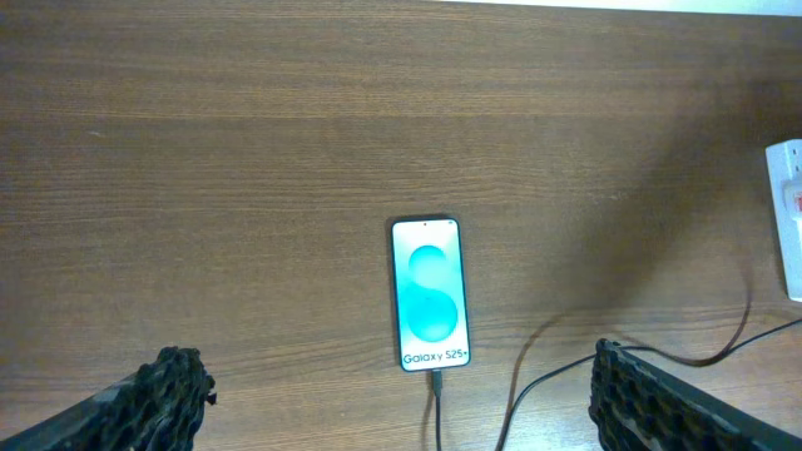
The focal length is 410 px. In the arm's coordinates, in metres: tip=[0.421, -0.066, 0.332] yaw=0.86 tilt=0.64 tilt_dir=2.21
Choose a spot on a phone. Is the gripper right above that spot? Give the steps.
Phone: pixel (427, 246)
Going straight down, the gripper lands at: (347, 310)
Offset right in the image ≈ 0.084 m
Offset up in the image ≈ 0.070 m
Image right, in the arm's axes = (cos(yaw), sin(yaw)) = (cos(0.86), sin(0.86)) = (0.652, 0.758)
Image up, in the arm's axes = (-sin(yaw), cos(yaw)) = (-0.758, 0.652)
Move = offset right · image right + offset up · image up = 0.084 · (0.652, 0.758) + 0.070 · (-0.758, 0.652) = (0.002, 0.109) m
Goal = tip + move = (0.421, -0.066) + (0.002, 0.109) = (0.423, 0.043) m
Distance to move = √(0.002² + 0.109²) = 0.109 m
Lined up (within 0.02 m)? 0.109 ≥ 0.02, so no
